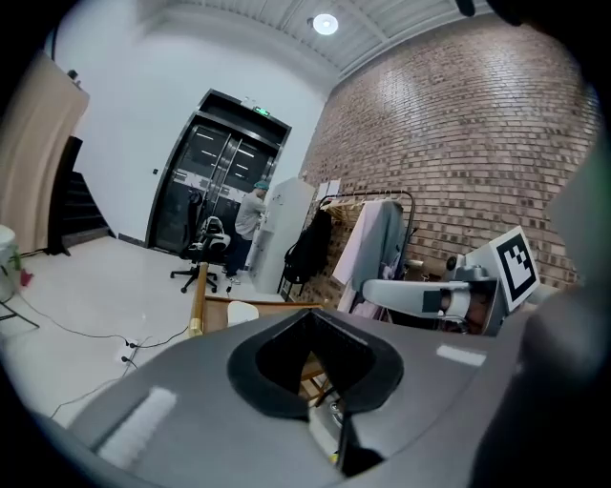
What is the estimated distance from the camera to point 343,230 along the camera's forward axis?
1.56 m

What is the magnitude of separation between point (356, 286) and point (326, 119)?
3.58m

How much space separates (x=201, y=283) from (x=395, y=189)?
1474 mm

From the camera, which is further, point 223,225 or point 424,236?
point 223,225

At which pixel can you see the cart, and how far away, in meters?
(200, 307), 0.265 meters

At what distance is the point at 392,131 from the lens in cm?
123.0

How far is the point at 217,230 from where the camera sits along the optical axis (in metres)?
1.86

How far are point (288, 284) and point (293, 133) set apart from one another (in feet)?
10.47

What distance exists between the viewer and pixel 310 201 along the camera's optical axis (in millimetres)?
2259

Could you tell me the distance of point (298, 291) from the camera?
76.16 inches

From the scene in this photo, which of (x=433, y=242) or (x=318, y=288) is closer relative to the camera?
(x=433, y=242)

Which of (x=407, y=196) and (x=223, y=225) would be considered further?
(x=223, y=225)

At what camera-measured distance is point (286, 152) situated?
285.3 cm

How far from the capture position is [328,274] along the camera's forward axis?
1569 millimetres

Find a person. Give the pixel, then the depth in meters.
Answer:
[254, 215], 2.030 meters

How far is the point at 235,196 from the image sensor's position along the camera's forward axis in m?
2.67

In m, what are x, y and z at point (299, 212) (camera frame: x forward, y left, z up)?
(2.186, 0.106, 0.459)

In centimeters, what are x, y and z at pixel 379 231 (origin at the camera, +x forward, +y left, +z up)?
(71.1, -38.5, 5.6)

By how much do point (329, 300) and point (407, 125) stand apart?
2.06 meters

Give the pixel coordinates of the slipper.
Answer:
(242, 313)
